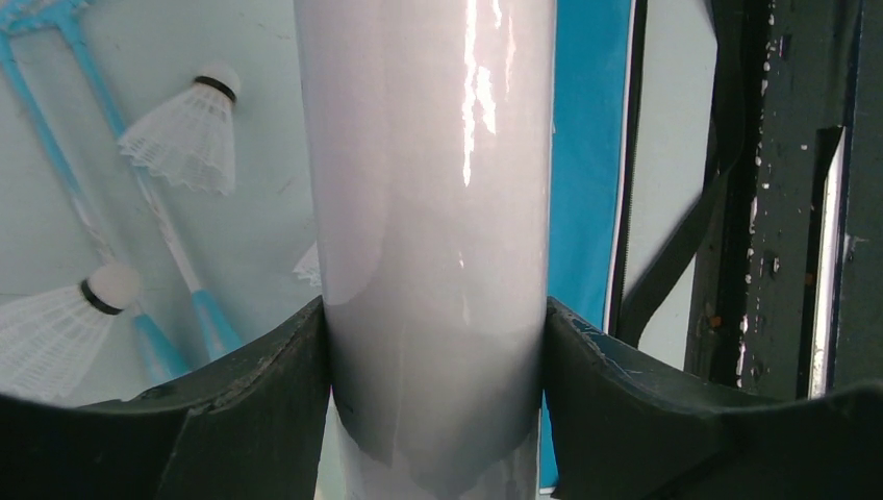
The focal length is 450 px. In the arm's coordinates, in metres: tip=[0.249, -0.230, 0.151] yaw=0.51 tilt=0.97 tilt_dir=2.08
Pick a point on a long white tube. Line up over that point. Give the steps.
Long white tube: pixel (427, 72)
Spot straight below the gripper: (439, 305)
Offset right in the picture ≈ -0.002 m
Offset up in the picture ≈ 0.052 m
Picture right, in the arm's axes = (cos(yaw), sin(yaw)) = (cos(0.51), sin(0.51)) = (0.873, 0.488)
Picture up, in the arm's axes = (-sin(yaw), cos(yaw)) = (-0.488, 0.873)
Move = offset right × picture right + offset up × picture up = -0.002 × (0.873, 0.488) + 0.052 × (-0.488, 0.873) = (-0.027, 0.044) m
New position = tip + move = (0.249, -0.230) + (-0.027, 0.044) = (0.222, -0.186) m
Length of the move = √((-0.027)² + 0.044²) = 0.052 m
Already lined up (within 0.02 m)? 0.052 ≥ 0.02, so no
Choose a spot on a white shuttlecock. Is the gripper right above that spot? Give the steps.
White shuttlecock: pixel (56, 323)
Spot straight below the gripper: (439, 305)
Offset right in the picture ≈ -0.208 m
Offset up in the picture ≈ -0.012 m
Picture right, in the arm's axes = (cos(yaw), sin(yaw)) = (cos(0.51), sin(0.51)) = (0.873, 0.488)
Picture up, in the arm's axes = (-sin(yaw), cos(yaw)) = (-0.488, 0.873)
Move = offset right × picture right + offset up × picture up = -0.208 × (0.873, 0.488) + (-0.012) × (-0.488, 0.873) = (-0.176, -0.112) m
New position = tip + move = (0.249, -0.230) + (-0.176, -0.112) = (0.073, -0.342) m
Length of the move = √((-0.176)² + (-0.112)²) = 0.209 m
Lined up (within 0.02 m)? 0.209 ≥ 0.02, so no
